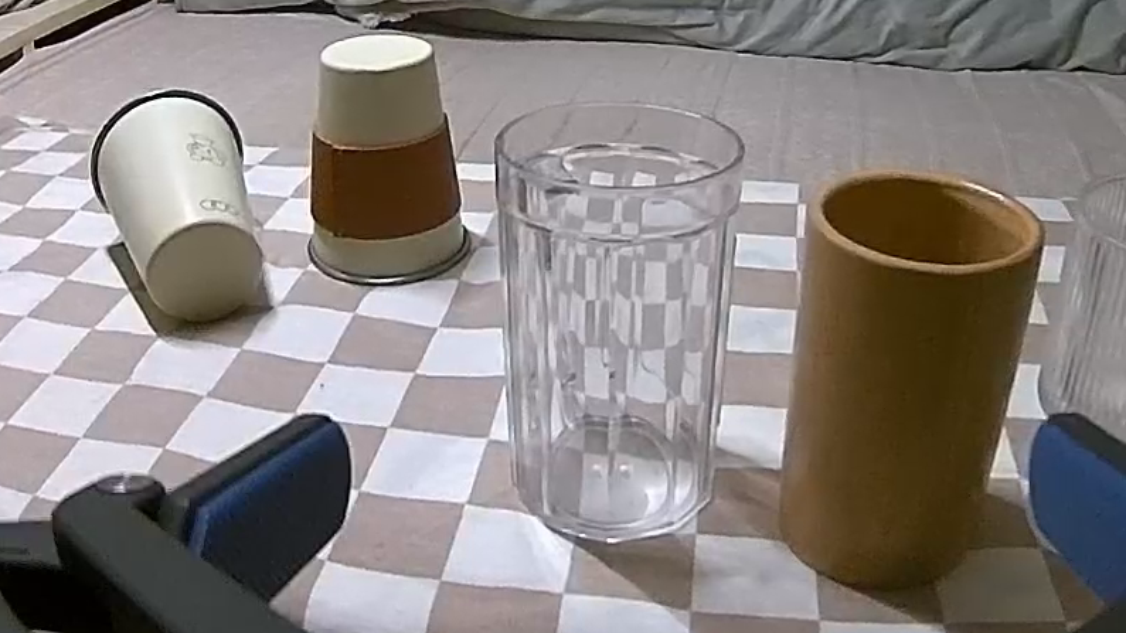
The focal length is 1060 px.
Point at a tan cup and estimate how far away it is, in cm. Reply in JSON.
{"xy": [946, 326], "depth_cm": 28.1}
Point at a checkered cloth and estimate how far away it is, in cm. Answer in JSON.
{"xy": [26, 370], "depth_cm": 38.7}
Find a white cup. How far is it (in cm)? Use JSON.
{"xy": [167, 153], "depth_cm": 45.1}
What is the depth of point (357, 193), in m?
0.476
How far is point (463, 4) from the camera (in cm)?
112.5
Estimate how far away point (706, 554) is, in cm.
33.0
